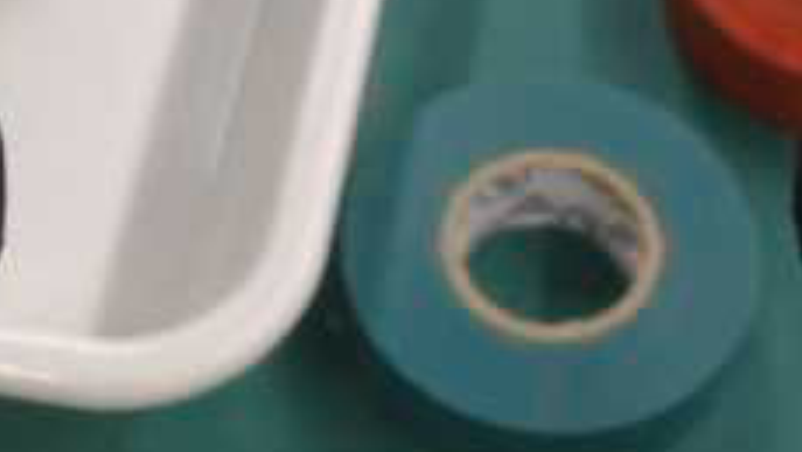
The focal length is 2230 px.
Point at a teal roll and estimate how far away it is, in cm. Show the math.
Position in the image: (579, 155)
Edge pixels: (345, 277), (754, 244)
Size in pixels = √((754 − 345)² + (277 − 244)²) = 410 px
True size ≈ 6.8 cm
Distance from the camera = focal length × true size / size in pixels = 2230 × 6.8 / 410 = 37.0 cm
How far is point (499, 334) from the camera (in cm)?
35.8
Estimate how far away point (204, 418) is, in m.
0.369
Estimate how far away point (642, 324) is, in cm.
36.0
